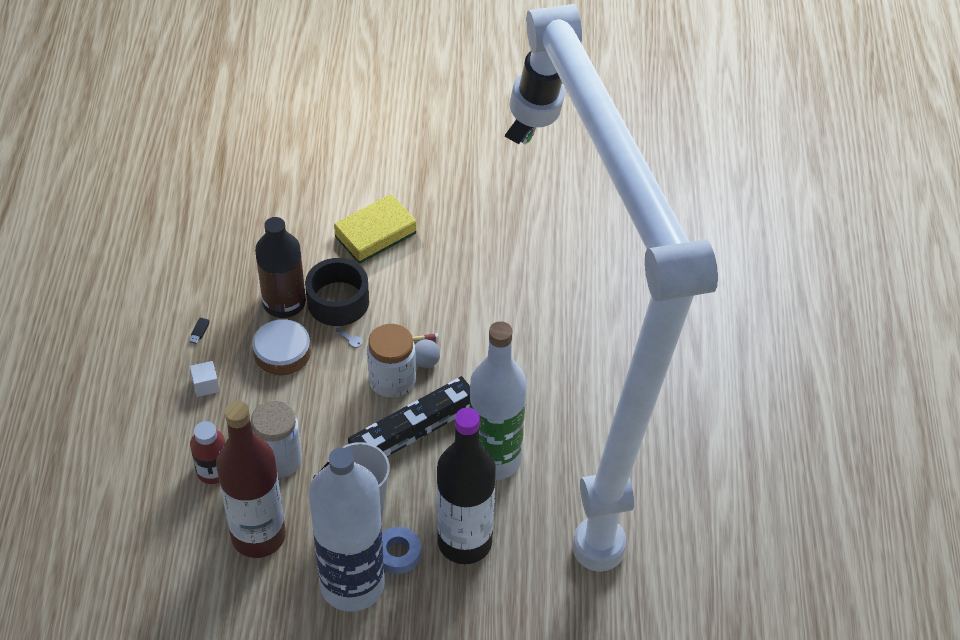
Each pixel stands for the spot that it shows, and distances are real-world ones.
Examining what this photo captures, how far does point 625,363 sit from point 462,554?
16.57 inches

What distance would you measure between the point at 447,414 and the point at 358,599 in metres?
0.324

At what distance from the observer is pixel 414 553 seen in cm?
226.1

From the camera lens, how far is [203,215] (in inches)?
104.37

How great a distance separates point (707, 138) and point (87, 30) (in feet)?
3.593

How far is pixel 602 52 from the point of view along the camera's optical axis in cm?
289.6

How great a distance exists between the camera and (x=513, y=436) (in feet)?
7.488

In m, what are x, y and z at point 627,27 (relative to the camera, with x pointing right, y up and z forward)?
(0.261, 0.517, 2.936)

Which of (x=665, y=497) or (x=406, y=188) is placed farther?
(x=406, y=188)

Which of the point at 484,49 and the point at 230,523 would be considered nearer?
the point at 230,523

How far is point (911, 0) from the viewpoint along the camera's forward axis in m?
2.992

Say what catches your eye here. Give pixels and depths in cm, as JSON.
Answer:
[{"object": "sponge", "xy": [375, 228], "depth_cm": 259.9}]

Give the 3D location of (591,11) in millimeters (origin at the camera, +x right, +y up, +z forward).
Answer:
(199, 550, 2960)

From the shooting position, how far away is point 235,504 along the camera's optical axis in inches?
85.38

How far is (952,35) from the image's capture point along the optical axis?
293.8cm

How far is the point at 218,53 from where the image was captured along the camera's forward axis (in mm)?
2878

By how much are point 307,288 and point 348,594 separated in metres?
0.523

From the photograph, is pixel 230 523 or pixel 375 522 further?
pixel 230 523
